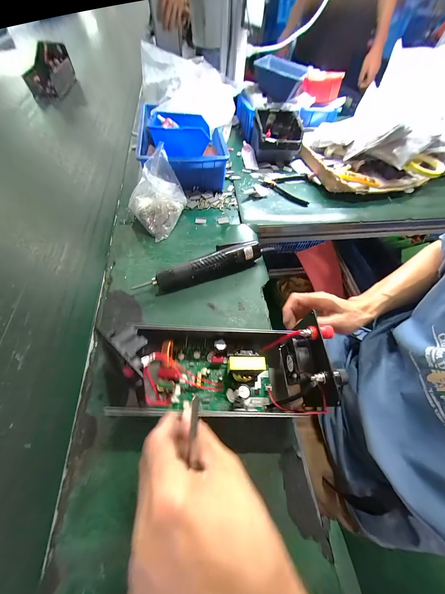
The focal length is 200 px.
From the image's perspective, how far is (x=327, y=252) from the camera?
109.1cm

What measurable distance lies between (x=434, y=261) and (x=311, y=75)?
582mm

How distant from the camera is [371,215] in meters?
0.50

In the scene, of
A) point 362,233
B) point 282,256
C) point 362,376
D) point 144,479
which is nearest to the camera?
point 144,479

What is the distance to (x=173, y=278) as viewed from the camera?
344 millimetres

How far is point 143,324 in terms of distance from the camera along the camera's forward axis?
0.844ft

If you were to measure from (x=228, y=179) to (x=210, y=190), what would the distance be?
71 millimetres

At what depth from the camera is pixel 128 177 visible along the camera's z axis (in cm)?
49.7

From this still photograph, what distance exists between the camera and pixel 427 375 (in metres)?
0.23

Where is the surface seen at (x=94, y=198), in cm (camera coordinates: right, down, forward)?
(-60.8, -46.5, 95.9)

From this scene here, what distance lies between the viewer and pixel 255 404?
0.27m

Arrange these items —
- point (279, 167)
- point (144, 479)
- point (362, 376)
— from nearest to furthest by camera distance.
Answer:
point (144, 479)
point (362, 376)
point (279, 167)

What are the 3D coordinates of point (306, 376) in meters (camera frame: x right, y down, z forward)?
(0.092, 0.087, 0.222)

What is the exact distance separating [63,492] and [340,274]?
129.1cm

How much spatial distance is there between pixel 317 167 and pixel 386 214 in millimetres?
204

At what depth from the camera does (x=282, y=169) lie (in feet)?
1.87

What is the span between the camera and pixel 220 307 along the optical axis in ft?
1.16

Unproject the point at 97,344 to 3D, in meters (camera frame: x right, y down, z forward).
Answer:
(-0.188, 0.071, 0.303)

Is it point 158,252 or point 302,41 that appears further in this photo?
point 302,41

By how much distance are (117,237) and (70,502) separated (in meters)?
0.40

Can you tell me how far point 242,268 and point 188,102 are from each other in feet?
2.15

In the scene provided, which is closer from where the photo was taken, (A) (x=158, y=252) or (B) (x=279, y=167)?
(A) (x=158, y=252)

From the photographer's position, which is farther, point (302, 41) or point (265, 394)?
point (302, 41)
